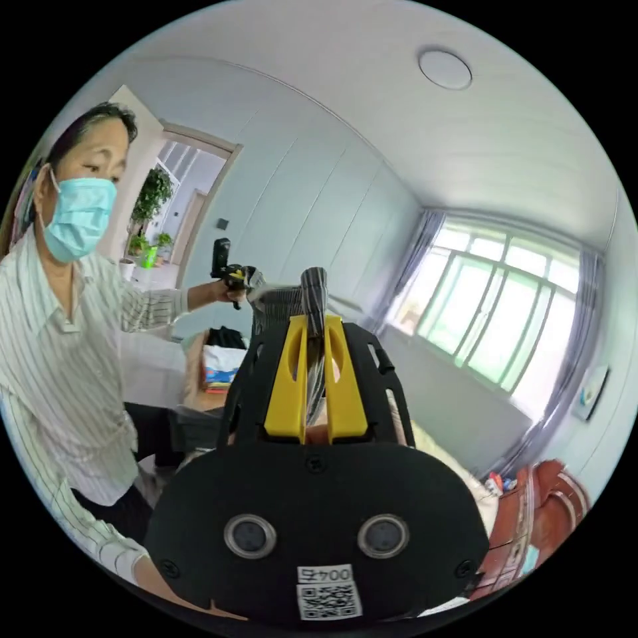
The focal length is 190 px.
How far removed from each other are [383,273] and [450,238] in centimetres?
129.9

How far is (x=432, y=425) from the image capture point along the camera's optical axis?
6.107ft

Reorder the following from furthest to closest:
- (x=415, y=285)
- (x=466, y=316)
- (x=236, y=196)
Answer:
(x=415, y=285) > (x=466, y=316) > (x=236, y=196)

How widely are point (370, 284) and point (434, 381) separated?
1.636m

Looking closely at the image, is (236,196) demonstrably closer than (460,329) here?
Yes

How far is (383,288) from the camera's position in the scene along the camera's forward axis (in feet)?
9.413

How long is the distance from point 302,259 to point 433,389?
2.279m

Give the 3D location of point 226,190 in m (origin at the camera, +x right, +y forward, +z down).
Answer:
(-0.909, 1.394, -1.273)

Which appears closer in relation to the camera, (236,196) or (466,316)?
(236,196)

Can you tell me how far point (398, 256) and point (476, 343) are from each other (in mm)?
1766

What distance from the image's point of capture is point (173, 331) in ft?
5.226

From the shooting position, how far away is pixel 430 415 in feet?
6.333

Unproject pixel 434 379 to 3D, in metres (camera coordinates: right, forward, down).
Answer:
(1.456, 2.046, 0.732)

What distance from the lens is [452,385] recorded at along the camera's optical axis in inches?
73.23

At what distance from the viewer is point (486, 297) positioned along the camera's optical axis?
1816 millimetres

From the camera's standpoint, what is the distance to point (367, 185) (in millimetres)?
2040

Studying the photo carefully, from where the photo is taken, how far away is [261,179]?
1.496 meters

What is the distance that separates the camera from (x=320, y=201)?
1875mm

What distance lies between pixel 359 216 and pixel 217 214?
169.7cm

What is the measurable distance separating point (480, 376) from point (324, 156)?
3147 mm

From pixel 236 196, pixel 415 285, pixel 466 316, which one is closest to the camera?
pixel 236 196

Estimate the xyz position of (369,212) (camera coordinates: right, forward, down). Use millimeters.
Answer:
(655, 2217, -1476)
